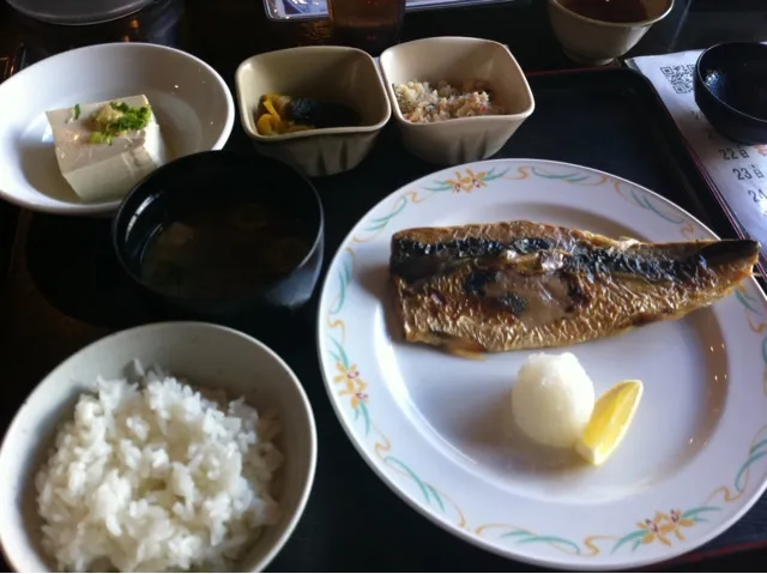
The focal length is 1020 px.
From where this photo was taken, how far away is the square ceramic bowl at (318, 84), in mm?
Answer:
Around 644 mm
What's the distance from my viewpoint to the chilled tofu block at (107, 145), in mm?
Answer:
Around 565 mm
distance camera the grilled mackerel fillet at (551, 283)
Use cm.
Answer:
Around 56 cm
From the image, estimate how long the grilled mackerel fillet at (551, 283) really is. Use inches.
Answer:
Around 8 in
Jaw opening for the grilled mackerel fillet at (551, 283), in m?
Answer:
Around 0.07 m
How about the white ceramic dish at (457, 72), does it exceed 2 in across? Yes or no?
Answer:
Yes
